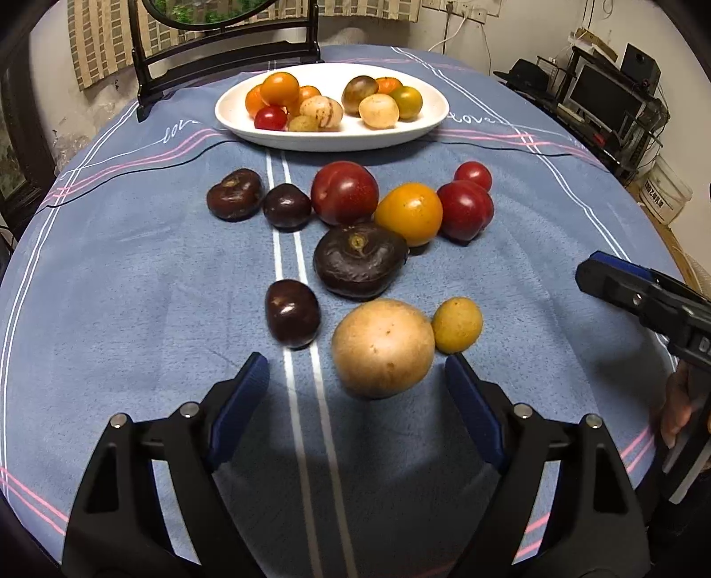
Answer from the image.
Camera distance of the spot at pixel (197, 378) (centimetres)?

Estimated at 11.3 cm.

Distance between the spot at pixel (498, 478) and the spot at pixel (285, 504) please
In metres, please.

Somewhere around 0.098 m.

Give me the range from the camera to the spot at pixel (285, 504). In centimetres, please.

Roughly 8.5 cm from the viewpoint.

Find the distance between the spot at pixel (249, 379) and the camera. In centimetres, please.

9.4 cm from the camera.

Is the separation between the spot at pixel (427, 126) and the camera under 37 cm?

yes

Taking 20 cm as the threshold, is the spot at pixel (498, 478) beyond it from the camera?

no

